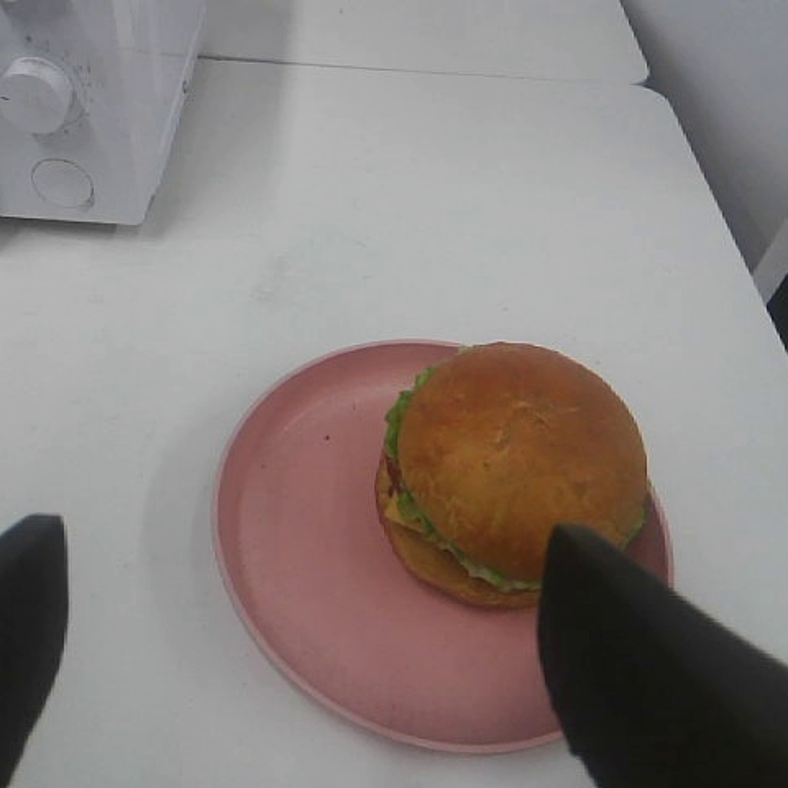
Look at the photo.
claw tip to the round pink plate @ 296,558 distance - 10.5 inches
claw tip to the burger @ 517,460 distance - 8.1 inches
